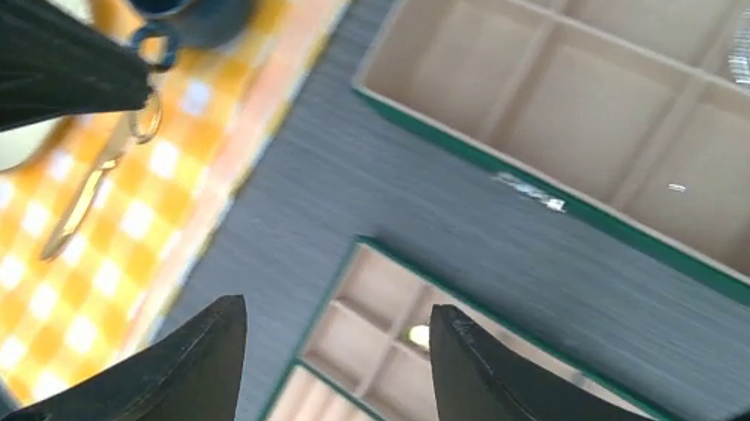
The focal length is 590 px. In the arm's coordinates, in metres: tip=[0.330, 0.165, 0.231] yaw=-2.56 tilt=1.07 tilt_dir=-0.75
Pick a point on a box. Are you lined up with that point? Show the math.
Box: pixel (551, 45)
Where the gripper would land if lowered vertically: (487, 324)
Gap right in the picture ≈ 0.044 m
Gap up in the picture ≈ 0.155 m
Picture right, in the arm's axes = (cos(yaw), sin(yaw)) = (cos(-2.56), sin(-2.56)) = (-0.836, -0.549)
Picture up, in the arm's axes = (-sin(yaw), cos(yaw)) = (0.549, -0.836)
Move = gap right * picture right + gap up * picture up = 0.044 * (-0.836, -0.549) + 0.155 * (0.549, -0.836) = (0.048, -0.154) m
New position = tip + move = (0.330, 0.165) + (0.048, -0.154) = (0.378, 0.011) m
Length of the move = sqrt(0.048^2 + (-0.154)^2) = 0.161 m
Lined up (within 0.02 m)? 0.161 >= 0.02, so no
